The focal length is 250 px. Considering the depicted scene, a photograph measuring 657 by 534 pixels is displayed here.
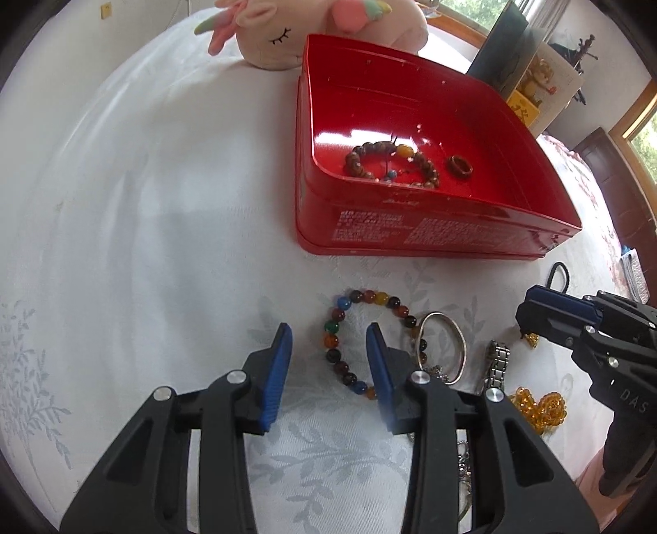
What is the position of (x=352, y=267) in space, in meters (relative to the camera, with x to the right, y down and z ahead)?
(0.014, -0.002, 0.157)

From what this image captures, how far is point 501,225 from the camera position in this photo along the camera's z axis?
131 mm

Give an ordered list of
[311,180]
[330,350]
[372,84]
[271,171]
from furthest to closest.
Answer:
[372,84] > [271,171] > [330,350] > [311,180]

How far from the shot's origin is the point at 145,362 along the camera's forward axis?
0.111 metres

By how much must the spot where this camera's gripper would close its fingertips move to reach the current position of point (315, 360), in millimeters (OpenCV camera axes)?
(-8, 14, 1)

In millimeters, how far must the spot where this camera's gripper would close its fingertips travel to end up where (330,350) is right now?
9

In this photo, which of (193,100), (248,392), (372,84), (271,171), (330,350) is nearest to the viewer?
(248,392)

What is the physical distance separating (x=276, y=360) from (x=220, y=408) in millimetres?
34

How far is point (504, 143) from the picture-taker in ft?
0.752

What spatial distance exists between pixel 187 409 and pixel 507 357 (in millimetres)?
196

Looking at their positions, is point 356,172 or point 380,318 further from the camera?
point 356,172

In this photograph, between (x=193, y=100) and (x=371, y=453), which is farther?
(x=193, y=100)

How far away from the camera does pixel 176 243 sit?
0.141 m

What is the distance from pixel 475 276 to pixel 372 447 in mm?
143

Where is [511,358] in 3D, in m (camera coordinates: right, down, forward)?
(0.145, 0.071, 0.154)

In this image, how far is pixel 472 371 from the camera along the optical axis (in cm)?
14.4

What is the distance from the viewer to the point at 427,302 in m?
0.157

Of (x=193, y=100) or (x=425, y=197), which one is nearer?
(x=425, y=197)

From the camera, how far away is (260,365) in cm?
8.7

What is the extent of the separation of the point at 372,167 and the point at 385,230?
8.3cm

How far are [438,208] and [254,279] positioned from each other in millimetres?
108

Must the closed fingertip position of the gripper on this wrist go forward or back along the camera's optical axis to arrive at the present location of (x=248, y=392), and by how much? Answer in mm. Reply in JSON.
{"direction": "back", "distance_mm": 57}

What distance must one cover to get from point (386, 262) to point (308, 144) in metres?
0.091

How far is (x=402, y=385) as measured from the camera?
7.7 centimetres

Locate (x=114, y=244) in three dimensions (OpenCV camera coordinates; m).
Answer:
(-0.155, -0.019, 0.132)

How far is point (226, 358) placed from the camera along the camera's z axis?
0.404ft

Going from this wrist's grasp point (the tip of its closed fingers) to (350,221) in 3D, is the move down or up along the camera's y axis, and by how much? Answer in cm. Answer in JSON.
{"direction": "up", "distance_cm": 5.9}
